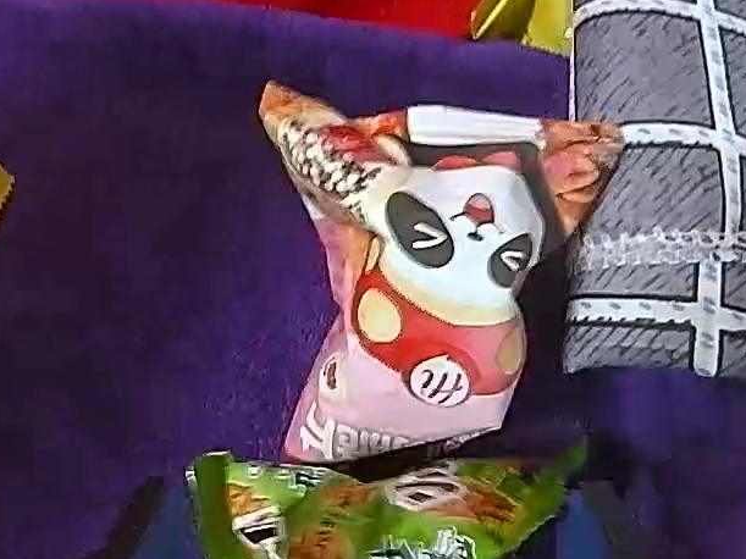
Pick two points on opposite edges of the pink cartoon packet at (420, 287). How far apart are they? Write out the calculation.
True size ≈ 7.3 cm
Edges: (401, 447), (443, 107)
Size in pixels = √((443 - 401)² + (447 - 107)²) = 343 px
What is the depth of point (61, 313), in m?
0.20
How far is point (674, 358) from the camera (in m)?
0.15
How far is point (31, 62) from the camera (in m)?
0.23
